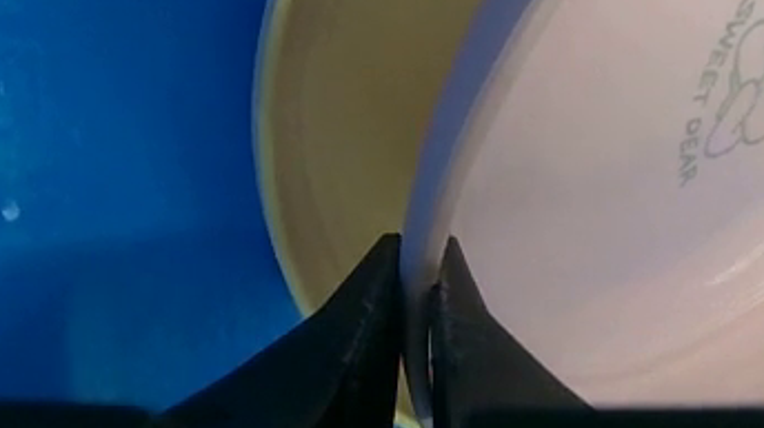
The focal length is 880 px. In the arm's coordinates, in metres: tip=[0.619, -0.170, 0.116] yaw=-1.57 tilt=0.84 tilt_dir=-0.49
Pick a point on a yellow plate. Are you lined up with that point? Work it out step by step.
Yellow plate: at (374, 7)
Where the gripper would land, going straight down: (306, 181)
Error right in the image ≈ 0.019 m
Error up in the image ≈ 0.039 m
Image right, in the arm's axes = (cos(yaw), sin(yaw)) = (cos(-1.57), sin(-1.57)) = (0.001, -1.000)
Image up, in the arm's axes = (-sin(yaw), cos(yaw)) = (1.000, 0.001)
Move = error right * image right + error up * image up = 0.019 * (0.001, -1.000) + 0.039 * (1.000, 0.001) = (0.039, -0.019) m
Goal = tip + move = (0.619, -0.170) + (0.039, -0.019) = (0.658, -0.189) m
Length of the move = sqrt(0.039^2 + (-0.019)^2) = 0.043 m
Lined up (within 0.02 m)? 0.043 >= 0.02, so no
